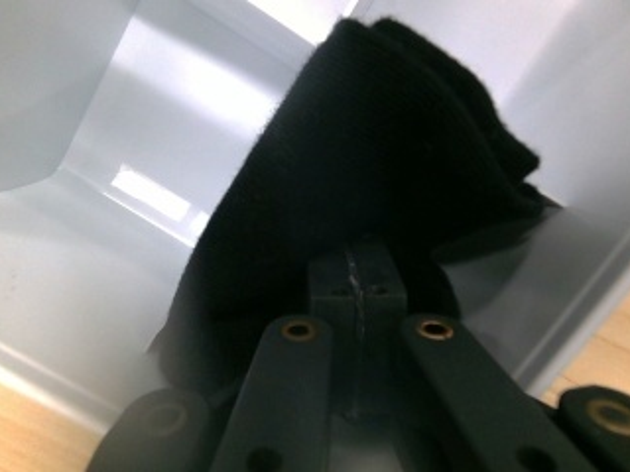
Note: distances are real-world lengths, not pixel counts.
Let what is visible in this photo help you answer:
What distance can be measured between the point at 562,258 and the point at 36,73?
0.414ft

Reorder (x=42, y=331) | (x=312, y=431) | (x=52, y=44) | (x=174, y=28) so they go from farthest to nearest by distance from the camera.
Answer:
(x=174, y=28)
(x=52, y=44)
(x=42, y=331)
(x=312, y=431)

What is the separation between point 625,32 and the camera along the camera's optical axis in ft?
0.324

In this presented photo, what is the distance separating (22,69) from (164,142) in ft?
0.148

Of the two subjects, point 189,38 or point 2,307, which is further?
point 189,38

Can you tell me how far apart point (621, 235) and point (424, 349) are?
4.1 centimetres

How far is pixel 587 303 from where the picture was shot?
7.4cm

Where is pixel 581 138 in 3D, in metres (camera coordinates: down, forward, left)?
(-0.022, 0.097, -0.060)

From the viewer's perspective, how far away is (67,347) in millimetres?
77

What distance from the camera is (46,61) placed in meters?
0.104

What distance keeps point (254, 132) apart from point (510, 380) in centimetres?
10.5

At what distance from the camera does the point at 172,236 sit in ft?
0.459

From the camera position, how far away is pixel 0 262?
0.087 m

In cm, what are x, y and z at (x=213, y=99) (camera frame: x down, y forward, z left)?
(-4.3, 13.4, 3.2)

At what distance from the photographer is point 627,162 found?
80mm

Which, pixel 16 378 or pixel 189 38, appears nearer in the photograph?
pixel 16 378

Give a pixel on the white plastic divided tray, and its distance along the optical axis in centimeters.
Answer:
(34, 126), 11.1 centimeters

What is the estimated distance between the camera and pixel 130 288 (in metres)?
0.093
